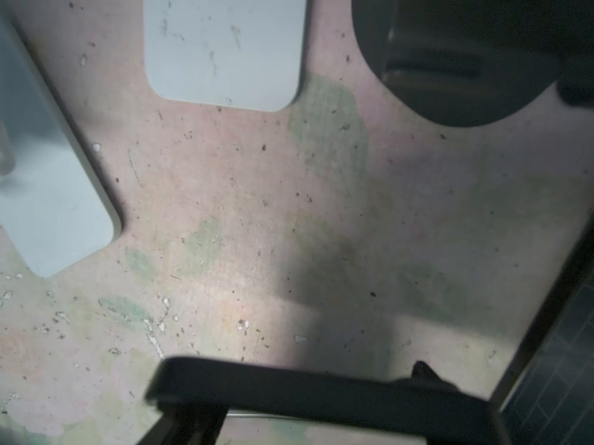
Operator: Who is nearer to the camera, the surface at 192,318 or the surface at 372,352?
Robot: The surface at 372,352.
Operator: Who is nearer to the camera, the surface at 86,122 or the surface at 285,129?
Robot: The surface at 285,129.
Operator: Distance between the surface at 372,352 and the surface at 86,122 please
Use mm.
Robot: Approx. 176 mm.
